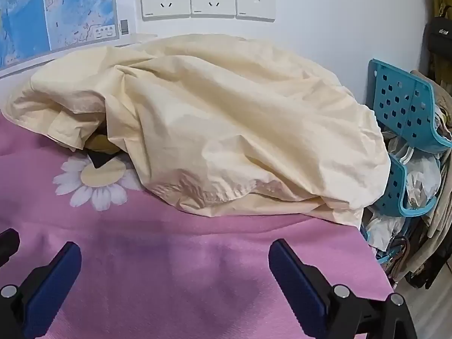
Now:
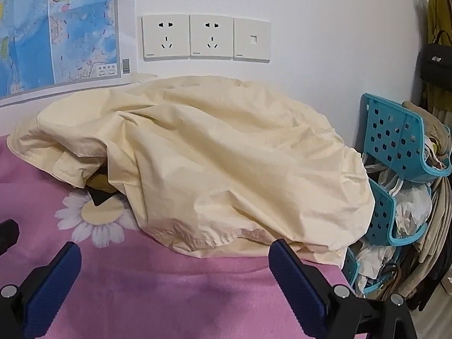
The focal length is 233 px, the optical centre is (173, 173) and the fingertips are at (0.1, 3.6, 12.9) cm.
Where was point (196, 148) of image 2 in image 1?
[202, 97]
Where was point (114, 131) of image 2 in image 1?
[112, 85]
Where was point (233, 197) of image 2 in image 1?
[246, 144]
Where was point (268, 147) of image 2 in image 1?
[279, 95]
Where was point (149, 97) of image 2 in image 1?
[150, 53]
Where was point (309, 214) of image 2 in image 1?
[329, 165]
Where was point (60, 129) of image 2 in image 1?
[54, 86]
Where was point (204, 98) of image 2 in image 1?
[208, 51]
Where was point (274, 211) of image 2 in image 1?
[291, 161]
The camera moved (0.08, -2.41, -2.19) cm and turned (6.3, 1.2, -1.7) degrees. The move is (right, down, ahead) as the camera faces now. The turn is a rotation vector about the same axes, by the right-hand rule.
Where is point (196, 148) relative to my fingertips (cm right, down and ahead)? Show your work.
Match in image 1: (202, 97)
Lens distortion: too large to triangulate
Estimated depth ≈ 26.2 cm
Right of the camera = (x − centre x) × depth ÷ focal length = (196 − 173) × 26.2 ÷ 233 = 2.6 cm
Down from the camera = (y − centre y) × depth ÷ focal length = (148 − 173) × 26.2 ÷ 233 = -2.8 cm
Offset = (right, down, depth) − fingertips = (2.6, -2.8, 26.2) − (0.1, 3.6, 12.9) = (2.5, -6.4, 13.3) cm
If I closed now, would that point be between the fingertips? no
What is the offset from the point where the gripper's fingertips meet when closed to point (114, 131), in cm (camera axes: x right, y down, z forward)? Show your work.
Match in image 1: (112, 85)
Lens distortion: too large to triangulate
Estimated depth ≈ 27.9 cm
Right of the camera ≈ -7.3 cm
Down from the camera ≈ -5.2 cm
Offset = (right, down, depth) − fingertips = (-7.3, -5.2, 27.9) − (0.1, 3.6, 12.9) = (-7.4, -8.8, 15.0) cm
If I closed now, would that point be between the fingertips? no
